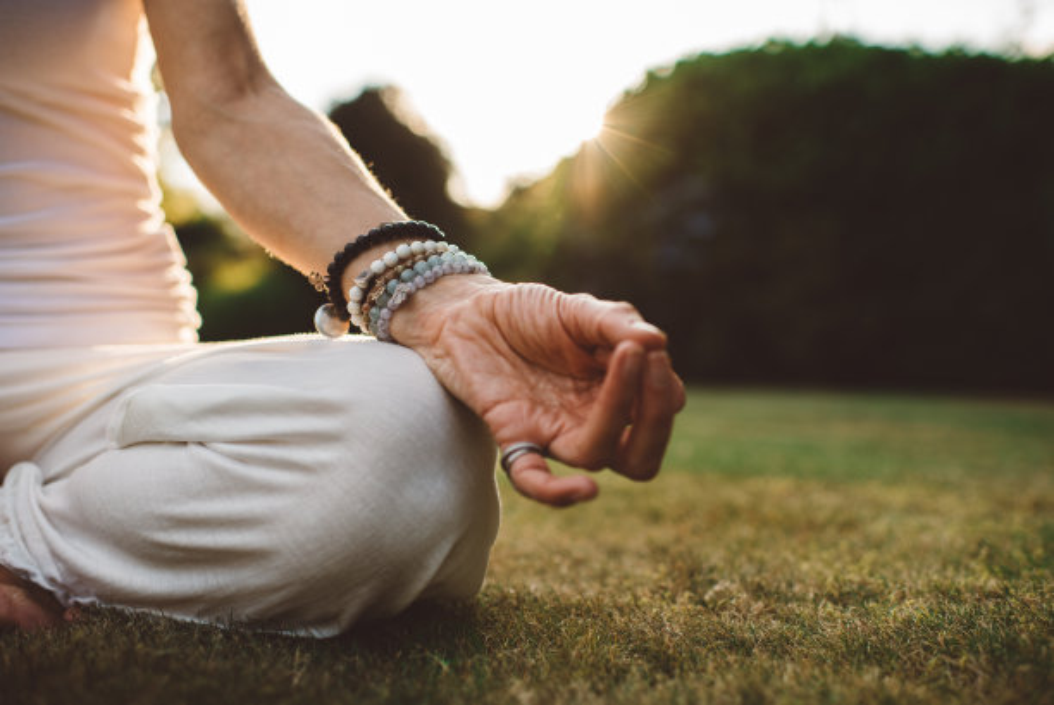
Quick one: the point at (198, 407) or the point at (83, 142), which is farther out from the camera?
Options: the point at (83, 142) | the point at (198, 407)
the point at (83, 142)
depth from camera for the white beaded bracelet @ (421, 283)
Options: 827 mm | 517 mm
517 mm
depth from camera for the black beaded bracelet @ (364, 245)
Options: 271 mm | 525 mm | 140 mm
525 mm
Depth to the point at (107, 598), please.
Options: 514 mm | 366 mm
514 mm
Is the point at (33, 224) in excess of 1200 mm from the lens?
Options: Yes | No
No
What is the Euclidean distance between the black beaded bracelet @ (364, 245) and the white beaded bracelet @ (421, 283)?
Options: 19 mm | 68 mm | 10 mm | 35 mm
35 mm
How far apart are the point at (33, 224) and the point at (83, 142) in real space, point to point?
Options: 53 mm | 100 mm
53 mm
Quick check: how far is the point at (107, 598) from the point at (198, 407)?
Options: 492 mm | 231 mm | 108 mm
108 mm
